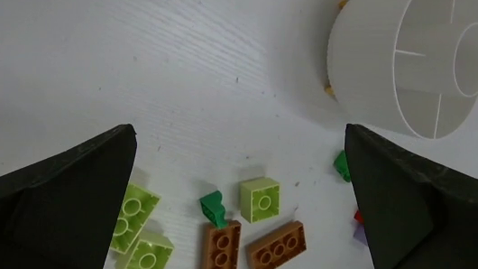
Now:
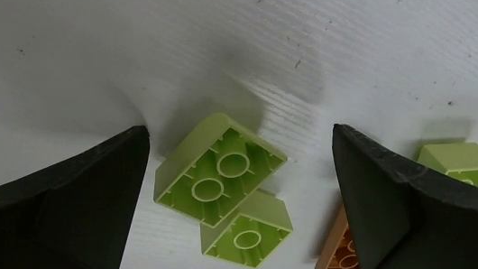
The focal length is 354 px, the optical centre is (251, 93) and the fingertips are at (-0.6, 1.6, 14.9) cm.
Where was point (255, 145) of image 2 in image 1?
[142, 192]
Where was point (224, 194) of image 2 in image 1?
[128, 229]
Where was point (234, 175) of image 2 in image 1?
[132, 214]
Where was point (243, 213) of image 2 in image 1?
[141, 239]
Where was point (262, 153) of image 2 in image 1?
[147, 197]
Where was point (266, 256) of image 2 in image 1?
out of view
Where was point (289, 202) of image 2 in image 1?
[171, 238]
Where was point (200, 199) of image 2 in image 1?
[114, 232]
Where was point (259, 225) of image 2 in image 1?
[153, 247]
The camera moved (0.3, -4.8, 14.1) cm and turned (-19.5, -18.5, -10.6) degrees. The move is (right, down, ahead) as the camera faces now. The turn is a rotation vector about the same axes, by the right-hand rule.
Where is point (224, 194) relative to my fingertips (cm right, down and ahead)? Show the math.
Match in image 1: (128, 229)
Lens distortion: small
With the camera's turn undone = (128, 229) rotated by (19.5, 18.5, 10.6) degrees = (241, 86)
Shift in y = 86 − 194 = -108 px
Pixels from centre = 86 − 93 = -7 px
Depth = (focal length × move down − pixels from centre × move ahead) ÷ shift = (354 × (-4.8) − (-7) × 14.1) ÷ (-108) = (-1699.2 − (-98.7)) ÷ (-108) = -1600.5 ÷ (-108) = 14.8 cm
Right of the camera = (x − centre x) × depth ÷ focal length = (224 − 251) × 14.8 ÷ 354 = -1.1 cm
Down from the camera = (y − centre y) × depth ÷ focal length = (194 − 93) × 14.8 ÷ 354 = 4.2 cm
From the fingertips = (right, down, depth) − fingertips = (-1.1, 4.2, 14.8) − (-0.6, 1.6, 14.9) = (-0.5, 2.6, -0.1) cm
Between the fingers? maybe
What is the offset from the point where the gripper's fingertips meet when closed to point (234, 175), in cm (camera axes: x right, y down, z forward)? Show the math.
Match in image 1: (132, 214)
Lens distortion: small
With the camera's turn undone = (132, 214) rotated by (19.5, 18.5, 10.6) degrees = (246, 75)
Shift in y = 75 − 175 = -100 px
Pixels from centre = 75 − 93 = -18 px
Depth = (focal length × move down − pixels from centre × move ahead) ÷ shift = (354 × (-4.8) − (-18) × 14.1) ÷ (-100) = (-1699.2 − (-253.8)) ÷ (-100) = -1445.4 ÷ (-100) = 14.5 cm
Right of the camera = (x − centre x) × depth ÷ focal length = (234 − 251) × 14.5 ÷ 354 = -0.7 cm
Down from the camera = (y − centre y) × depth ÷ focal length = (175 − 93) × 14.5 ÷ 354 = 3.4 cm
From the fingertips = (right, down, depth) − fingertips = (-0.7, 3.4, 14.5) − (-0.6, 1.6, 14.9) = (-0.1, 1.8, -0.4) cm
Between the fingers? yes
